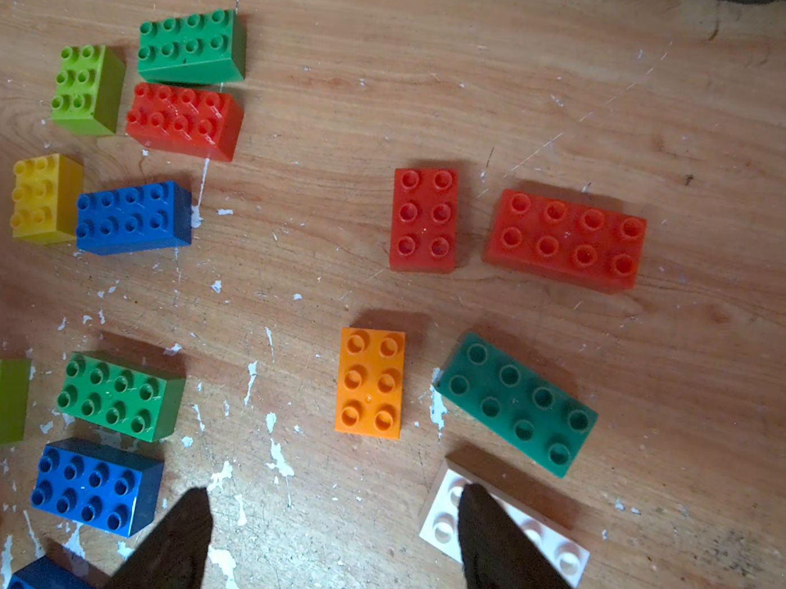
The vertical direction in the picture that takes the red eight-stud plastic brick at <565, 239> to the white plastic brick at <443, 521> is down.
The dark green plastic brick at <515, 403> reaches the white plastic brick at <443, 521> after moving, by the camera's directions, 0.033 m to the left, 0.048 m down and 0.003 m back.
Carrying the red eight-stud plastic brick at <565, 239> to the white plastic brick at <443, 521> means a horizontal move to the left in the frame.
